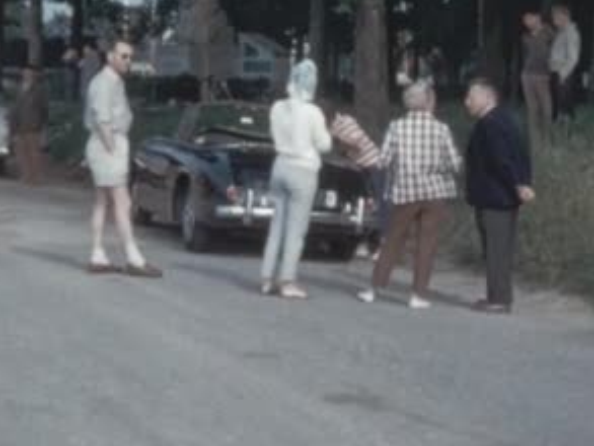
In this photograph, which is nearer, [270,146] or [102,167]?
[102,167]

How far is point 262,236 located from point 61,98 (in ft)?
73.2

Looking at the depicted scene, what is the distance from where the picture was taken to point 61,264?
1449cm

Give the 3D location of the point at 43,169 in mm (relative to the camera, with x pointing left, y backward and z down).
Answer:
(3551, -25714, -753)

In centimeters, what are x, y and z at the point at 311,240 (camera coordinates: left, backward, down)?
(-13, -1709, 16)

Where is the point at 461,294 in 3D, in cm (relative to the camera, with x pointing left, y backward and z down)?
(-124, -1383, 54)

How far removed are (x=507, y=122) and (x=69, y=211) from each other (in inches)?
318

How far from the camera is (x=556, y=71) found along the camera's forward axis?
65.9 feet

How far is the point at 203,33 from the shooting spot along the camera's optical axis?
32002 mm

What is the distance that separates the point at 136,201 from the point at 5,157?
7.42 metres

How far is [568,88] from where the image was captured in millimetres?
20264

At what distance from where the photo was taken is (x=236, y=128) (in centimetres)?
1721

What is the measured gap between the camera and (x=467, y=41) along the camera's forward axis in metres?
45.9

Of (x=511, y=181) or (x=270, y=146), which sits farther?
(x=270, y=146)

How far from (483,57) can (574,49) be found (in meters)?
17.0

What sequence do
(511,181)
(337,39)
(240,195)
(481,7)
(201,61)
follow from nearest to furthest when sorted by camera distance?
(511,181), (240,195), (201,61), (481,7), (337,39)

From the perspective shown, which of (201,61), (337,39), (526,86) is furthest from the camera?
(337,39)

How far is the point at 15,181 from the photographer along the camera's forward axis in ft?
79.4

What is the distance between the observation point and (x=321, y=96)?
1391 inches

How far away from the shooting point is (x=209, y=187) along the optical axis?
15.9 metres

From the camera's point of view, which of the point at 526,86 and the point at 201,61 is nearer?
the point at 526,86

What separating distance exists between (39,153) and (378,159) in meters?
11.4

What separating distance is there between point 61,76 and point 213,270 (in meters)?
26.2
